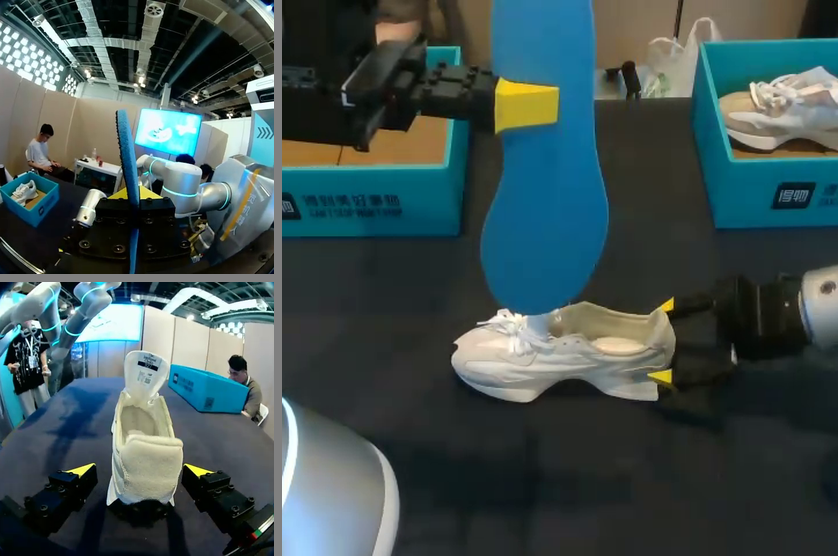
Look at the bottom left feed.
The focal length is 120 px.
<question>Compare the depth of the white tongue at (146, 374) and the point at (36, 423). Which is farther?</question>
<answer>the point at (36, 423)</answer>
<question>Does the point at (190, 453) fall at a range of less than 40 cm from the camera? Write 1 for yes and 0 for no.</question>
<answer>1</answer>
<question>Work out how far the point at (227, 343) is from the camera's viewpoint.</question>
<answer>150.1 cm</answer>
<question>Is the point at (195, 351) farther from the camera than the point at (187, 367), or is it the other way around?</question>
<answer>the point at (195, 351)</answer>
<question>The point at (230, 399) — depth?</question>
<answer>39.3 cm</answer>
